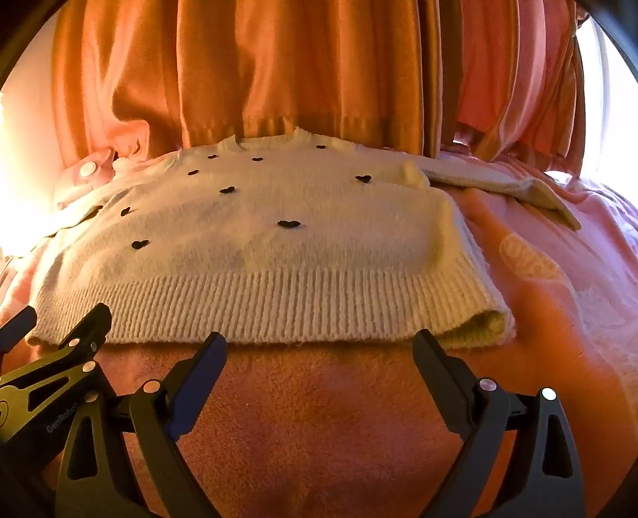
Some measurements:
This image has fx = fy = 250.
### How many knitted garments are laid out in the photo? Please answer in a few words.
One knitted garment

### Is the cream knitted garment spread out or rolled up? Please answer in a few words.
Spread out

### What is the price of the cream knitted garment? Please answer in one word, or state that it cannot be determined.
Unknown; the photo does not show the price.

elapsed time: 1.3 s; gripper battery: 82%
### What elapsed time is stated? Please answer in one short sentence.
The stated elapsed time is 1.3 s.

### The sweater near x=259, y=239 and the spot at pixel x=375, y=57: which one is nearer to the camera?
The sweater near x=259, y=239

